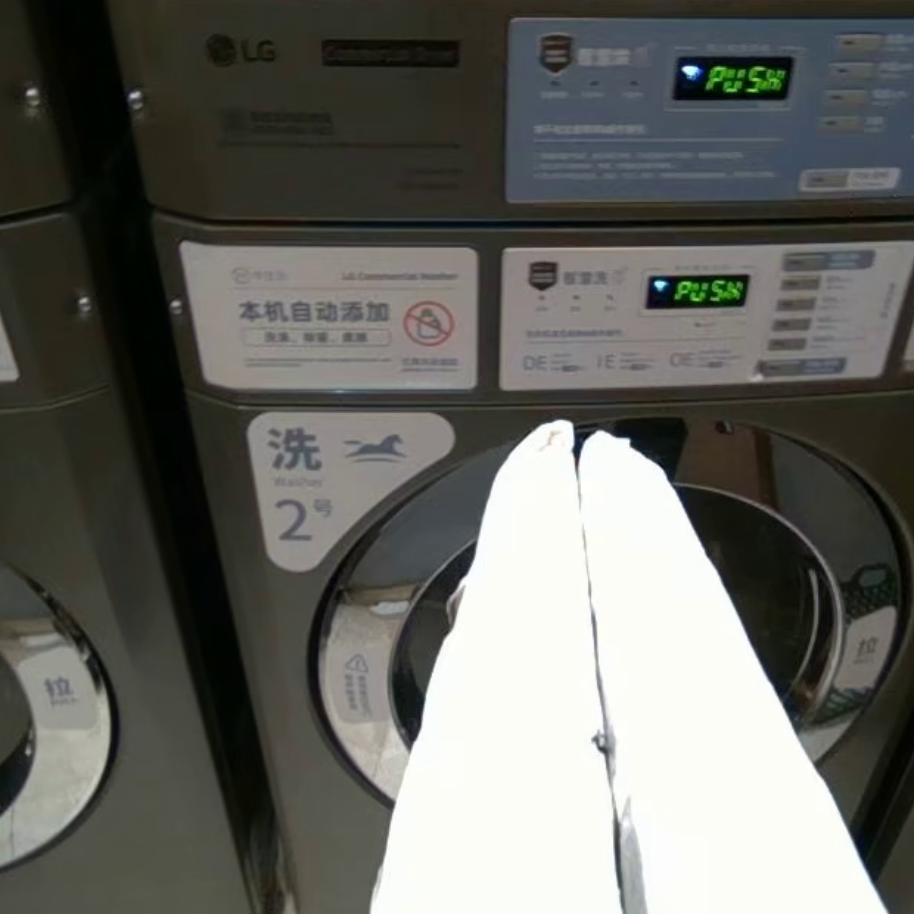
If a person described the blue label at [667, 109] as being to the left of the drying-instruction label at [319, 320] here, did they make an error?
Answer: yes
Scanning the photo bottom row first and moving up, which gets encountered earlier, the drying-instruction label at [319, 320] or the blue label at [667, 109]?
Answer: the drying-instruction label
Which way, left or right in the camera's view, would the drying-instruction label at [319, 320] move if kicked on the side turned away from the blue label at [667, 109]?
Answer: right
